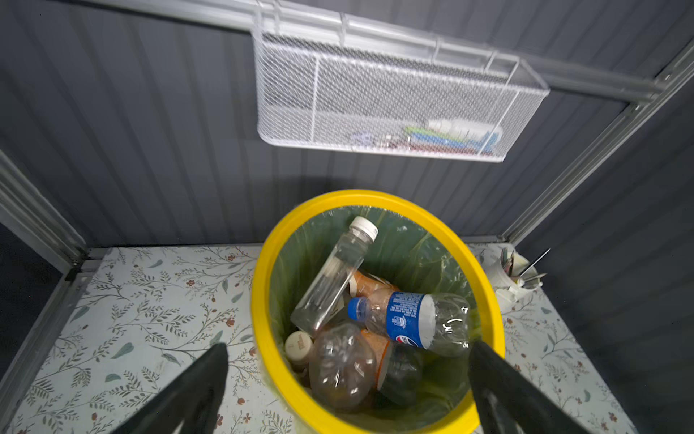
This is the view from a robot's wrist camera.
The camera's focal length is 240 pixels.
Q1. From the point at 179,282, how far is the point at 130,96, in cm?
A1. roughly 35 centimetres

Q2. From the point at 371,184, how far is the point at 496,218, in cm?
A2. roughly 47 centimetres

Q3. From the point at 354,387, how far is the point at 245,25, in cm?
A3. roughly 44 centimetres

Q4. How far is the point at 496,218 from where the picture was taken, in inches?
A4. I'd say 30 inches.

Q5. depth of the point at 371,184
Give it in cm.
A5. The point at 371,184 sits about 58 centimetres away.

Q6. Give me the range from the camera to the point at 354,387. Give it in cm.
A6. 27 centimetres, roughly.

